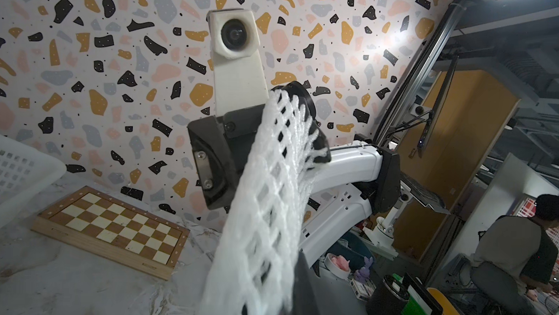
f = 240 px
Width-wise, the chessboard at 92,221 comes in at 4.4 inches.
